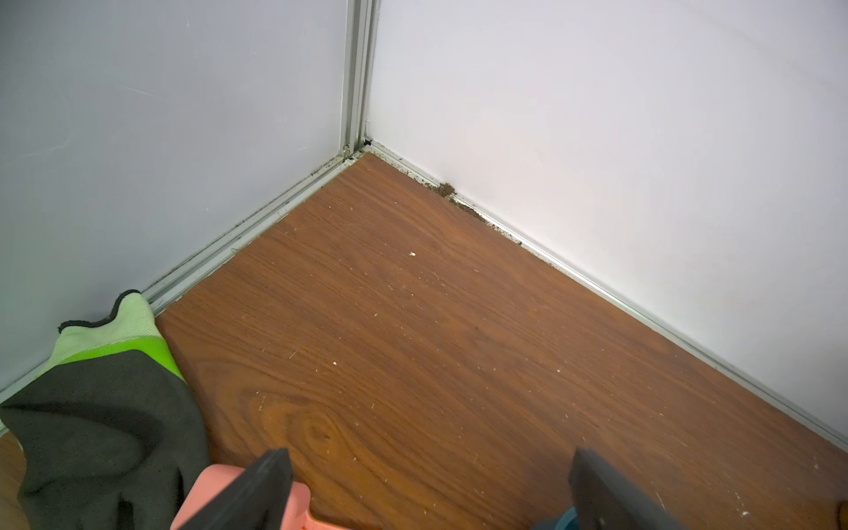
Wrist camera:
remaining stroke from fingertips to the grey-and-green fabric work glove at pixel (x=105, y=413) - 97 millimetres.
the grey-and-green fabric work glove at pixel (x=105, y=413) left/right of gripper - Left.
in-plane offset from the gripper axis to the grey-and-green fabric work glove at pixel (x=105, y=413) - Left by 244 millimetres / down by 97 millimetres.
